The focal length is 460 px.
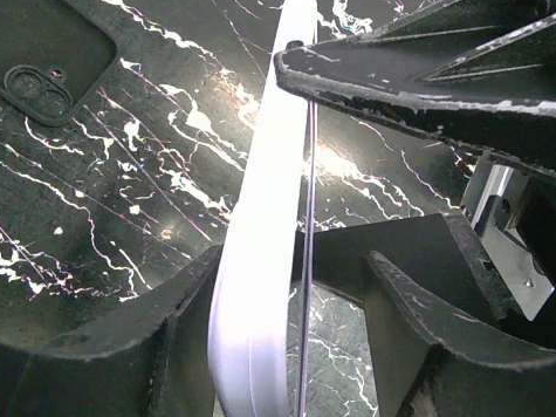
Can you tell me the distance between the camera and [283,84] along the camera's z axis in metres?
0.115

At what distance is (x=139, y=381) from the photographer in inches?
2.63

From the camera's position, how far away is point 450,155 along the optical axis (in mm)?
445

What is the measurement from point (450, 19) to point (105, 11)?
276 millimetres

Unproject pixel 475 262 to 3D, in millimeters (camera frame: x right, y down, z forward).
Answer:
(75, 21, 168)

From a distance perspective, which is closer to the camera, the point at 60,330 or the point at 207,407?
the point at 207,407

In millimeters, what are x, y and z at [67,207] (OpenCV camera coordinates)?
(-136, -1, 303)

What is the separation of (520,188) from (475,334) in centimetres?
10.4

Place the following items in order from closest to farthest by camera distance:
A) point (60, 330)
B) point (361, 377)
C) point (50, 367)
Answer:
point (50, 367) → point (60, 330) → point (361, 377)

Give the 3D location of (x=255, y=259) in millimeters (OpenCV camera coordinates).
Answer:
(-4, 9, 81)

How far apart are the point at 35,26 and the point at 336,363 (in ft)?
1.080

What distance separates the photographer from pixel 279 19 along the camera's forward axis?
0.376m

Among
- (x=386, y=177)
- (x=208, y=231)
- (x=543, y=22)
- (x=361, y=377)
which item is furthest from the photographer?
(x=386, y=177)

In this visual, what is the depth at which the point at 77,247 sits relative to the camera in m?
0.304

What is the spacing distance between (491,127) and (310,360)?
1.012 ft

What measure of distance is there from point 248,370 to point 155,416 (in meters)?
0.016

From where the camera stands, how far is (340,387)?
0.376 m

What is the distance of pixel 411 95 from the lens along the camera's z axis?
99mm

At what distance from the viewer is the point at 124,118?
1.053ft

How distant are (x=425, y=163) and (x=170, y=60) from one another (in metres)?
0.249

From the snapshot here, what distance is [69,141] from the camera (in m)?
0.306

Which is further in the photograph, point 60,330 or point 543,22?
point 60,330
